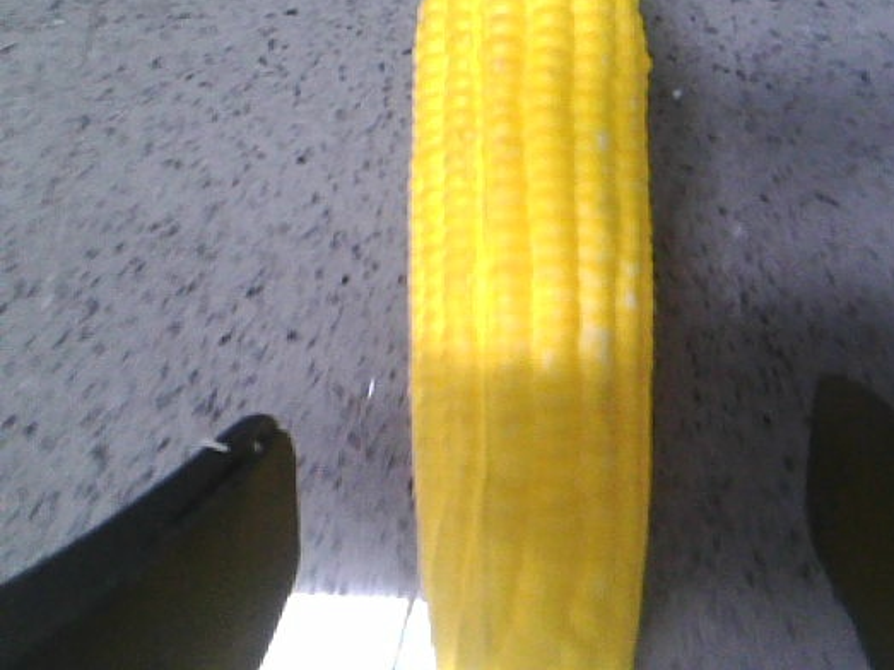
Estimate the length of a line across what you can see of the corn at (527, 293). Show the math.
Physical span ~ 4.7 cm
Opposite edges: (411, 293), (652, 293)
Span in the image = 652 - 411 = 241 px
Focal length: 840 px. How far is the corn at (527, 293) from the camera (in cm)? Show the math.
Depth = focal length * physical span / span in the image = 840 * 4.7 / 241 = 16.4 cm
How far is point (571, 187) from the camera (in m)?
0.157
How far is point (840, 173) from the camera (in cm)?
20.5
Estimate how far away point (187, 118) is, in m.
0.208
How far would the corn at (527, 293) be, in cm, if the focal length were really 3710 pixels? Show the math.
Depth = focal length * physical span / span in the image = 3710 * 4.7 / 241 = 72.4 cm
